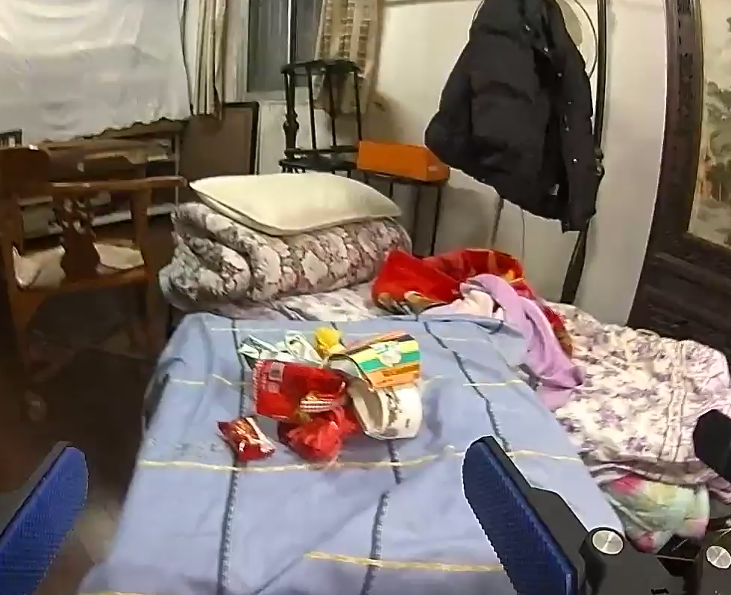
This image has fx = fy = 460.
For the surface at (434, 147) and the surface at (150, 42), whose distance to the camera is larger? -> surface at (150, 42)
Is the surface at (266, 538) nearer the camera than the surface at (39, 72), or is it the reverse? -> surface at (266, 538)
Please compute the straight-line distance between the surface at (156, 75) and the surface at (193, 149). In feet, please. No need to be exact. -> 2
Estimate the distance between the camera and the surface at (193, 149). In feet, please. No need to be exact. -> 10
